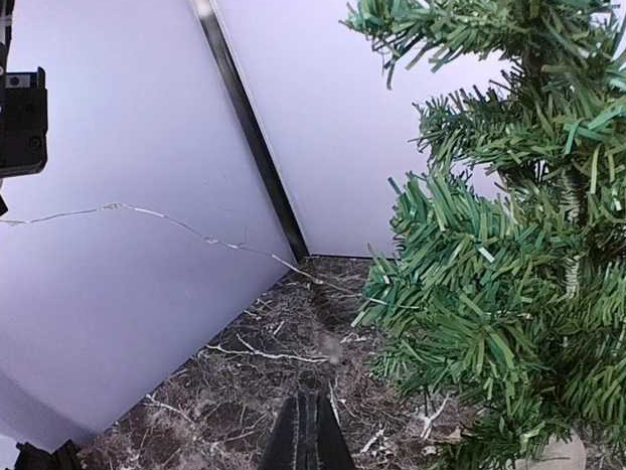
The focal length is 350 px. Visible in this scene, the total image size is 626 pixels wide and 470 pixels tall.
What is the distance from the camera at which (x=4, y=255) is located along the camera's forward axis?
415 mm

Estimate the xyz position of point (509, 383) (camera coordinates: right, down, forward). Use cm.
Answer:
(6.1, 4.6, 8.8)

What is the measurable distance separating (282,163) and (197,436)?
62.2cm

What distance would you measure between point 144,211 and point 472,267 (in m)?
0.64

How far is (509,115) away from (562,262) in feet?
0.23

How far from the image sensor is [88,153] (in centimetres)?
53.0

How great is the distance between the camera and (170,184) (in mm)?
665

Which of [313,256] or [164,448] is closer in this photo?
[164,448]

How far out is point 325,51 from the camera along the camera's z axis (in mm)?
604

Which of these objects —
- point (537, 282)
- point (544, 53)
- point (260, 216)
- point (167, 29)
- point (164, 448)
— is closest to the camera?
point (544, 53)

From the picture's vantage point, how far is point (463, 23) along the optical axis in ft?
0.31

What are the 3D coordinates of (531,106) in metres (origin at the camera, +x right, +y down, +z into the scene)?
(0.090, -0.052, 0.115)

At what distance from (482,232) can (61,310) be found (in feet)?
2.12

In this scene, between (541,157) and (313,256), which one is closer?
(541,157)

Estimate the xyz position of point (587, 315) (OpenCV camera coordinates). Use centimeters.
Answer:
(12.9, 3.7, 12.3)

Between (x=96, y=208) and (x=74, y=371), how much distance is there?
0.31 m

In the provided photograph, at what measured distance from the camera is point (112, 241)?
571 mm

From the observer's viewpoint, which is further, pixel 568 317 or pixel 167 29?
pixel 167 29

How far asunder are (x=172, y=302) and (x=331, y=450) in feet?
2.22

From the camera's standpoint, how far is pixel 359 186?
721 millimetres

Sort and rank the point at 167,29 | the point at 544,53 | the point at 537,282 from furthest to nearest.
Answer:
the point at 167,29
the point at 537,282
the point at 544,53

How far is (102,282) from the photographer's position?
1.815 ft

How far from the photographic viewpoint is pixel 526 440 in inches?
3.33
